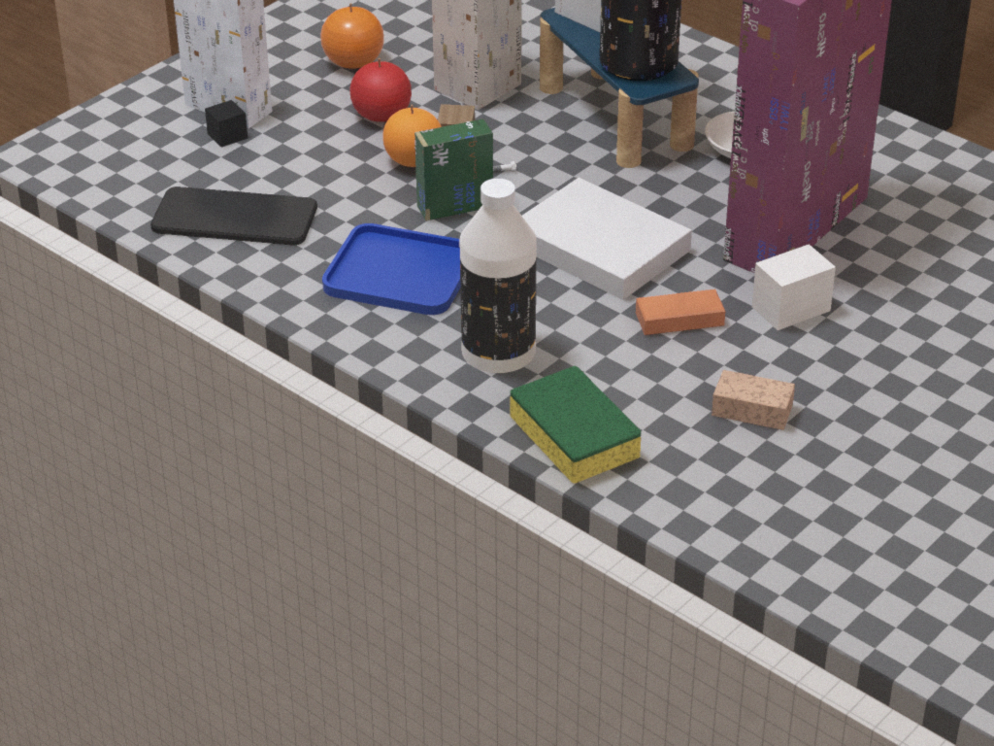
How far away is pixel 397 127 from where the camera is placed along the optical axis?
7.321 ft

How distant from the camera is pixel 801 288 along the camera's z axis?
2.030 meters

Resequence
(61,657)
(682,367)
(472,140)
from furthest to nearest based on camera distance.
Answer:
(472,140) > (682,367) > (61,657)

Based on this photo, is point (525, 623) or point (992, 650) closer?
point (525, 623)

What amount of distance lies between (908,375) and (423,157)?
1.708 feet

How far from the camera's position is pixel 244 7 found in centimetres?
224.2

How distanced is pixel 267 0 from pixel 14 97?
582mm

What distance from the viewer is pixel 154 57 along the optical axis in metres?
3.525

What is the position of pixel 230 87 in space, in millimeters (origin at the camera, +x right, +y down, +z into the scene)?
(-284, -303, 2306)

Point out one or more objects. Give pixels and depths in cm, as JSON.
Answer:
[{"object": "box", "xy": [753, 399], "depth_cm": 192.6}, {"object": "sponge", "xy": [575, 423], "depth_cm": 189.3}]

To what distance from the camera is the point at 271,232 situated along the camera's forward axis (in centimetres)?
216.0

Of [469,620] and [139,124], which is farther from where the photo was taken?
[139,124]

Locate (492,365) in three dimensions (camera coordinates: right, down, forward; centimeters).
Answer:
(-0.4, -0.7, 199.3)

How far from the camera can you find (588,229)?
6.992 ft

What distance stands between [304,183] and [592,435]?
52.4 cm

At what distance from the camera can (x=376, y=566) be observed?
1.434 metres

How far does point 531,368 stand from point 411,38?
0.618 meters

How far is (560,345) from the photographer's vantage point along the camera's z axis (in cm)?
203.0
